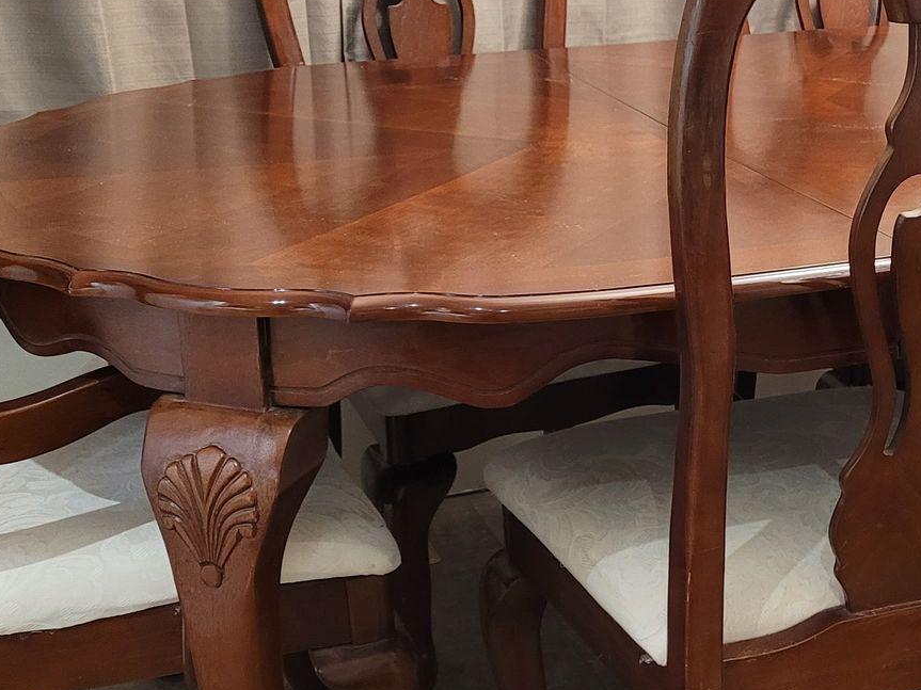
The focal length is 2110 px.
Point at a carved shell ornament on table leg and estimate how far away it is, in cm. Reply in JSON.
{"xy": [209, 508], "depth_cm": 178.8}
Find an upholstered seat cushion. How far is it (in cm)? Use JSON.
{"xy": [766, 514], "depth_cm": 194.0}
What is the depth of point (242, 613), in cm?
182.6
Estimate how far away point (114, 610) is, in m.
1.911
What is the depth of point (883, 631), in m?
1.886
